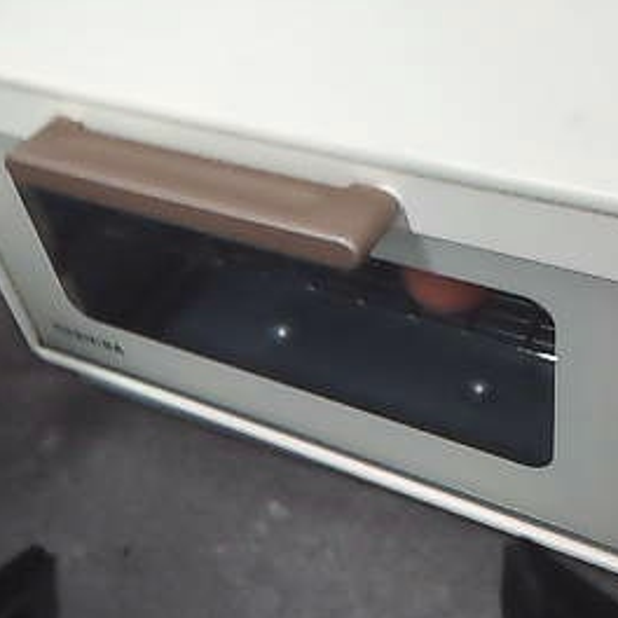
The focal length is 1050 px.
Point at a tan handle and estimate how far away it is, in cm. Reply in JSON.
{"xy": [272, 211], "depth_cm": 31.6}
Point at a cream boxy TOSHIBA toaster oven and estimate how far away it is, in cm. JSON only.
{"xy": [539, 181], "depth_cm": 28.4}
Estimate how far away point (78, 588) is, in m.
0.453
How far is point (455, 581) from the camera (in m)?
0.426
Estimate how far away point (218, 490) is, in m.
0.476
